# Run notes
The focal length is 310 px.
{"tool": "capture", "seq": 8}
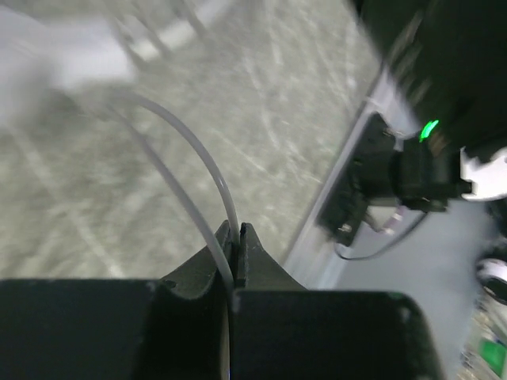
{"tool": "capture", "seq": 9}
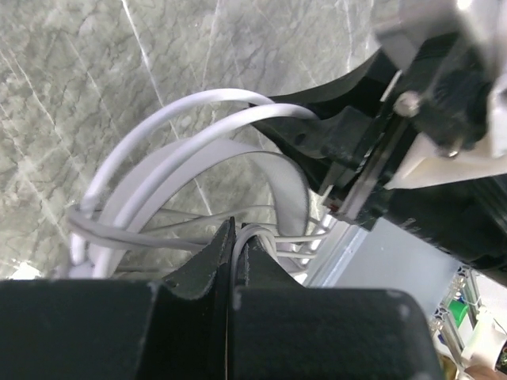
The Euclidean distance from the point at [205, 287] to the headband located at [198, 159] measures 83 millimetres.
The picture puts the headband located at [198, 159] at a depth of 146 millimetres.
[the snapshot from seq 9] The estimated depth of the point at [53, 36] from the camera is 189 millimetres.
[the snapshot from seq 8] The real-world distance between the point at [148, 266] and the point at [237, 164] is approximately 138 millimetres.
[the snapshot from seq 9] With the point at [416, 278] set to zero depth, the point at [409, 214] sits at -445 millimetres.
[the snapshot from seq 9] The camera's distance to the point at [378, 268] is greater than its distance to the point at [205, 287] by 421 millimetres.
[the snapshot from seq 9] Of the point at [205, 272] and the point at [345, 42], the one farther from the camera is the point at [345, 42].
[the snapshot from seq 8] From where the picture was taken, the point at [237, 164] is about 338 millimetres away.
